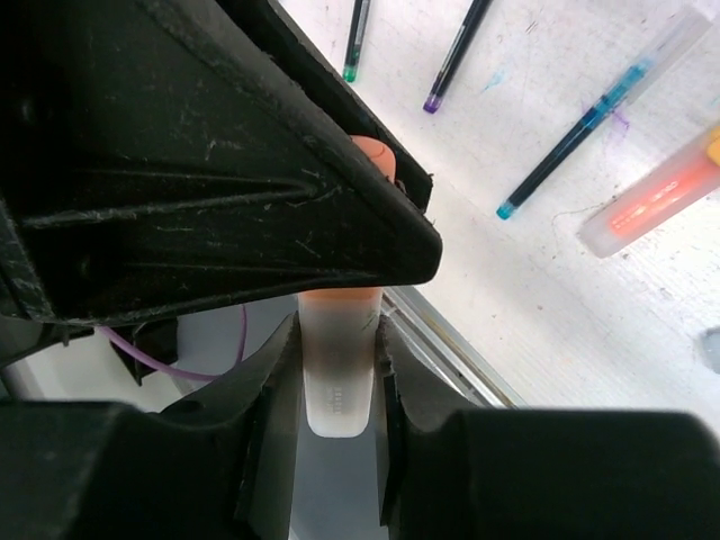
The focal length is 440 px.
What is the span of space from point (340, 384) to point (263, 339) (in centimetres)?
46.5

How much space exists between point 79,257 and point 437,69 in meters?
0.28

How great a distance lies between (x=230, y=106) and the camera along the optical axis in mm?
72

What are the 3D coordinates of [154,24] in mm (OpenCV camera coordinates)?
(-30, -36, 63)

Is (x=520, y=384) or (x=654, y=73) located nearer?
(x=654, y=73)

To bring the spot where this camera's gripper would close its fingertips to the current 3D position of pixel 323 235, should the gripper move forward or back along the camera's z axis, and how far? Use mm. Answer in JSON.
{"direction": "back", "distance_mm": 59}

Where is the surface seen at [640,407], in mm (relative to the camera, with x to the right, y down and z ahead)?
(180, 84, 279)

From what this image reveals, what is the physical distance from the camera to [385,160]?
97 mm

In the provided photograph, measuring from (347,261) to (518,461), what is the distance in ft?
0.22

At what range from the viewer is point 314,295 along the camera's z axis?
0.397ft

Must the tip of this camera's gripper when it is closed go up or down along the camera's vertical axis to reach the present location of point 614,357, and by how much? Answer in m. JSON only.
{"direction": "down", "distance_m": 0.035}

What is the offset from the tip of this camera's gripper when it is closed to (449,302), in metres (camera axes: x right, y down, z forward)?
(0.079, 0.004, 0.209)

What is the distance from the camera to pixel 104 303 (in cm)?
8.7

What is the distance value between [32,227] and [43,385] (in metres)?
2.65

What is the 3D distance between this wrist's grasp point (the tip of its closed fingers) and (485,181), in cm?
19.8

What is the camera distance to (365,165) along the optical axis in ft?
0.28

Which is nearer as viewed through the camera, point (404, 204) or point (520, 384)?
point (404, 204)

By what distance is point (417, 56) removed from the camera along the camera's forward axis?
310mm

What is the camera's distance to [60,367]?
2074 millimetres

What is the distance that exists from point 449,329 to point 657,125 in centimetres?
20.4

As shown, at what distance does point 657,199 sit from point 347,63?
240 millimetres

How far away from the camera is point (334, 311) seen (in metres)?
0.12

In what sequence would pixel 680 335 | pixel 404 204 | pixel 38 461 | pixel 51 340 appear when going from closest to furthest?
pixel 38 461 < pixel 404 204 < pixel 680 335 < pixel 51 340

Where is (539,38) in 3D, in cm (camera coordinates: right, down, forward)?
(10.4, -13.8, 25.3)

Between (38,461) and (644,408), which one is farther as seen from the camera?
(644,408)

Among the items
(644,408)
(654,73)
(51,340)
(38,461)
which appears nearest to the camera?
(38,461)

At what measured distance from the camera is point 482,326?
1.129 ft
